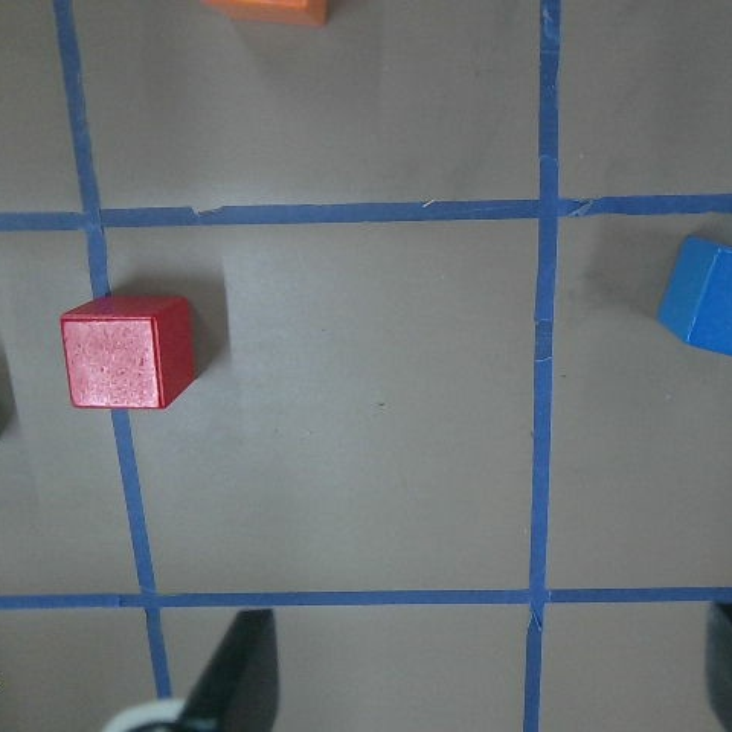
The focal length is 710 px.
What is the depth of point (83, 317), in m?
0.349
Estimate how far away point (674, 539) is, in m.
0.433
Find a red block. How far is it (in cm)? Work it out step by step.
Location: (128, 343)
Edge pixels: (64, 352), (192, 352)
Span in pixels = 192 − 64 = 128 px
Actual span ≈ 6.4 cm
Distance = focal length × actual span / span in pixels = 710 × 6.4 / 128 = 35.5 cm
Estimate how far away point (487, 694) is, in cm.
46.8
